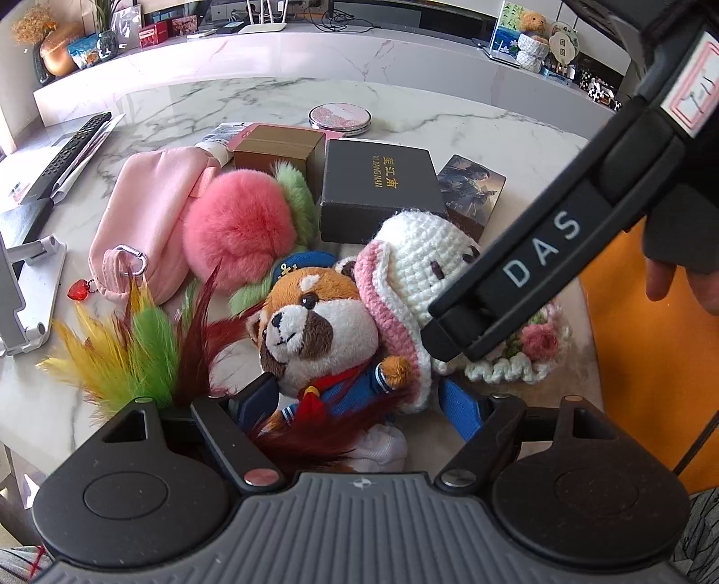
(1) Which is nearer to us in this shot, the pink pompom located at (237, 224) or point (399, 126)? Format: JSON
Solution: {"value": "pink pompom located at (237, 224)"}
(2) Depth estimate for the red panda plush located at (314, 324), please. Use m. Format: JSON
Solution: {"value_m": 0.120}
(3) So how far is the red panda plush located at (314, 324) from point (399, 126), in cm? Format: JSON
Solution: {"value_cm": 32.6}
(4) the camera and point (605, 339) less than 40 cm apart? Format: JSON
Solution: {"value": true}
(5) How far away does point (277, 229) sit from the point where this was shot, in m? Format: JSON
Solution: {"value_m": 0.177}
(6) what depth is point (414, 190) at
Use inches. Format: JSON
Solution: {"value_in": 7.3}
